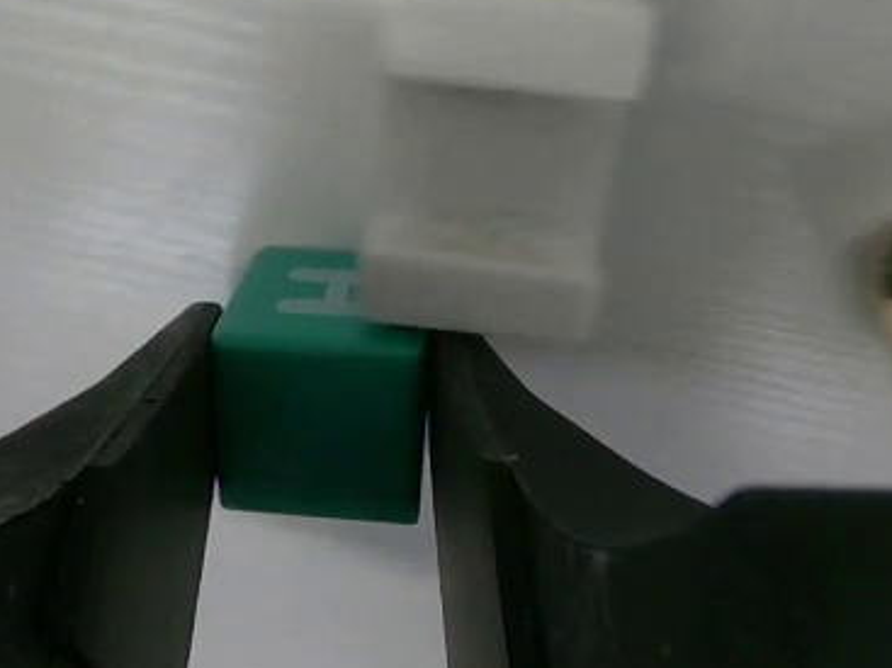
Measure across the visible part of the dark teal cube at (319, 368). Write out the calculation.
Real size ≈ 4.0 cm
Edge pixels: (310, 515), (327, 248)
Size in pixels = √((327 − 310)² + (515 − 248)²) = 268 px
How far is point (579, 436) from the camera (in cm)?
9.4
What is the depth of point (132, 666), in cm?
8.7
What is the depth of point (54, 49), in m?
0.145
